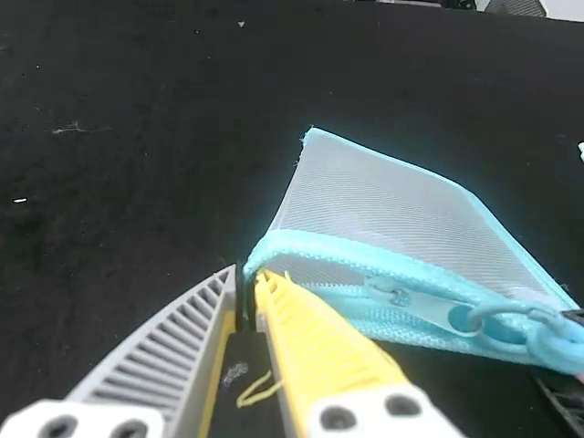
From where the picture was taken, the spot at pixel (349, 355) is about 3.7 inches away.
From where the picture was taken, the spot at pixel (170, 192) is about 11.4 inches away.
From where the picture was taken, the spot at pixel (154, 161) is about 12.1 inches away.
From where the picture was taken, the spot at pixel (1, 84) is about 14.0 inches away.
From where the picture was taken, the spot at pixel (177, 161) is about 12.0 inches away.
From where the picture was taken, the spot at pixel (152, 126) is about 12.9 inches away.
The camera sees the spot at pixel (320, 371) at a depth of 3.6 inches.
